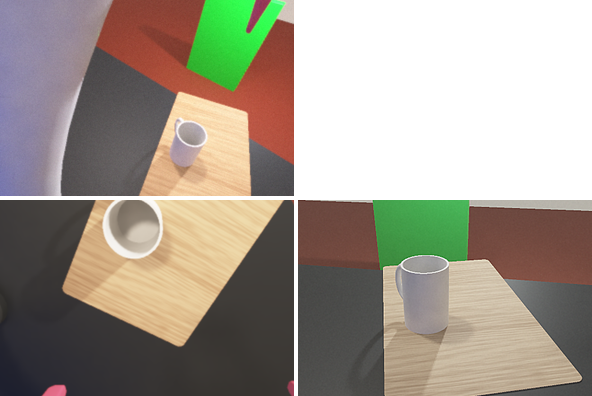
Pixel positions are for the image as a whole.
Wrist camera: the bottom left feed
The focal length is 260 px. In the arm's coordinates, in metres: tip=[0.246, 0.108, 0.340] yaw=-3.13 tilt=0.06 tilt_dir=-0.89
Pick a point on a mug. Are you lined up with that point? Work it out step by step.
Mug: pixel (132, 221)
Where the gripper would land: (164, 236)
Offset right in the image ≈ -0.050 m
Offset up in the image ≈ 0.025 m
Image right, in the arm's axes = (cos(yaw), sin(yaw)) = (cos(-3.13), sin(-3.13)) = (-1.000, -0.012)
Image up, in the arm's axes = (-sin(yaw), cos(yaw)) = (0.012, -1.000)
Move = offset right × image right + offset up × image up = -0.050 × (-1.000, -0.012) + 0.025 × (0.012, -1.000) = (0.050, -0.024) m
Target = tip + move = (0.246, 0.108) + (0.050, -0.024) = (0.296, 0.084) m
Length of the move = √(0.050² + (-0.024)²) = 0.055 m
Lined up (within 0.02 m)? 0.055 ≥ 0.02, so no
